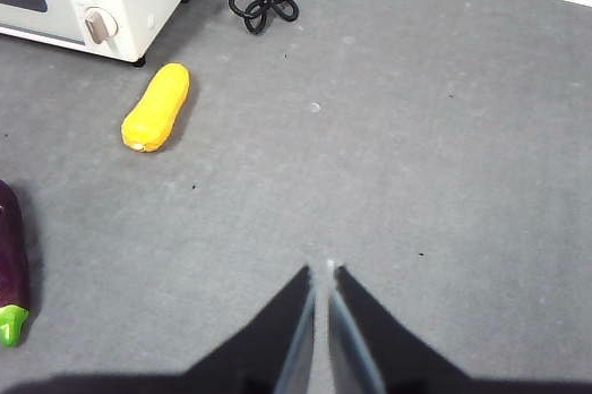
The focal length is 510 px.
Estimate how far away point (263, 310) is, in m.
0.10
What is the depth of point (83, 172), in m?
0.54
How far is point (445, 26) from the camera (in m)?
0.75
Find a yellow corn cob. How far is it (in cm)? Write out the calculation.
Pixel: (146, 128)
Opposite edges: (142, 97), (175, 119)
Size in pixels = sqrt((175 - 142)^2 + (119 - 97)^2) = 40 px
Physical size: about 4.1 cm
Distance = focal length * physical size / size in pixels = 510 * 4.1 / 40 = 52.3 cm
